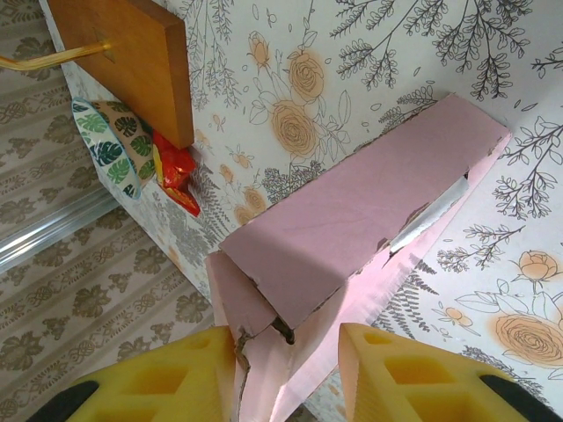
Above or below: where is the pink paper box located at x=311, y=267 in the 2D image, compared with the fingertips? above
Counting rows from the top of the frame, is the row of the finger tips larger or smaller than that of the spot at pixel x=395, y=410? smaller
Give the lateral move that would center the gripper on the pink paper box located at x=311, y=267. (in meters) right by 0.006
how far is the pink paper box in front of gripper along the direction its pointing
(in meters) 0.006
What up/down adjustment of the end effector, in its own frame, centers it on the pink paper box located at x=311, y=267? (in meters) up by 0.020
